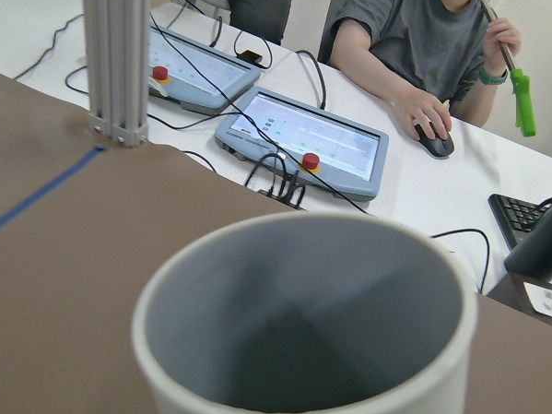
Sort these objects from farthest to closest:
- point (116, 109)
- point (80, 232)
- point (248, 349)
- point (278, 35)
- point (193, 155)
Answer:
point (278, 35) > point (193, 155) > point (116, 109) > point (80, 232) > point (248, 349)

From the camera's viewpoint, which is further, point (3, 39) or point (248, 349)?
point (3, 39)

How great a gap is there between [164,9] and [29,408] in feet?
3.473

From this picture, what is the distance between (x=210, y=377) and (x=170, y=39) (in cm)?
93.6

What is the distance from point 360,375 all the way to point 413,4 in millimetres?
1205

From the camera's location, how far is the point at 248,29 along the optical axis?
1.286 metres

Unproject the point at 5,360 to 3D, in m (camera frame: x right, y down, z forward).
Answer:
(-0.205, 0.117, 0.323)

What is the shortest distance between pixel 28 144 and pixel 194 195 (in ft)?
0.663

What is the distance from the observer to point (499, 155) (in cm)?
98.2

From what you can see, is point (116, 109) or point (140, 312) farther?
point (116, 109)

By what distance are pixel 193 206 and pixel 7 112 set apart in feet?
0.872

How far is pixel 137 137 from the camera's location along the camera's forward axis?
522mm

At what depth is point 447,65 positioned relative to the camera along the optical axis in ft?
3.969

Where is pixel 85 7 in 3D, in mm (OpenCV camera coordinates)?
(-193, -201, 433)

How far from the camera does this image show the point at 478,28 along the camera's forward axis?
117.6cm

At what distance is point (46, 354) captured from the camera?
334 mm

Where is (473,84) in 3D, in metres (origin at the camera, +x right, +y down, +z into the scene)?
(0.585, -0.364, 1.258)

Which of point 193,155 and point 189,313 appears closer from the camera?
point 189,313

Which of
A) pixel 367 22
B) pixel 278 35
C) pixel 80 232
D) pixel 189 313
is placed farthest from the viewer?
pixel 278 35

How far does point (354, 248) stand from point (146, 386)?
0.268 m

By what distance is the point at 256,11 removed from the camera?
1273 mm

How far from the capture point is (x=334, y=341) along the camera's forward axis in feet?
0.509

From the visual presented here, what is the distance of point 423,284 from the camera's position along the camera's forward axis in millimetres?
118
